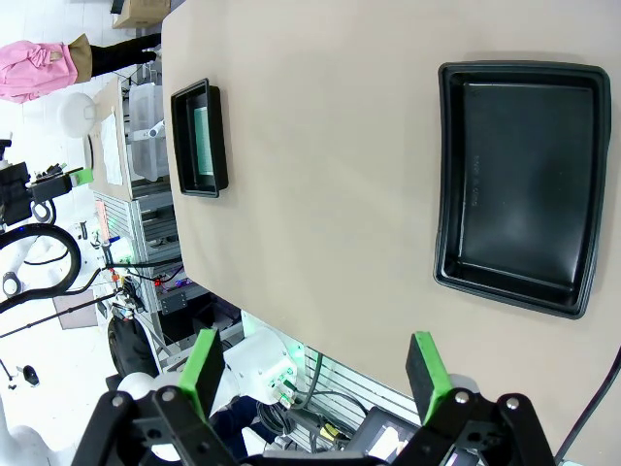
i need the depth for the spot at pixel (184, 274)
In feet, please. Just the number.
6.8
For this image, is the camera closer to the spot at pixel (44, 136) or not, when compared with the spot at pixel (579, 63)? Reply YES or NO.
NO
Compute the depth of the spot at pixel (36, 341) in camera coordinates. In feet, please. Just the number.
6.9
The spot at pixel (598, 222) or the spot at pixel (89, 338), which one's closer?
spot at pixel (598, 222)
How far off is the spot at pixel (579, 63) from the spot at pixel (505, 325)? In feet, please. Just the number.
0.8
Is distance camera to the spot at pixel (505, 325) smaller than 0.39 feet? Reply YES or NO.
NO
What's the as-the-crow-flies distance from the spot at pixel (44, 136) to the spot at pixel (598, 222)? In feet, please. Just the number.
10.6
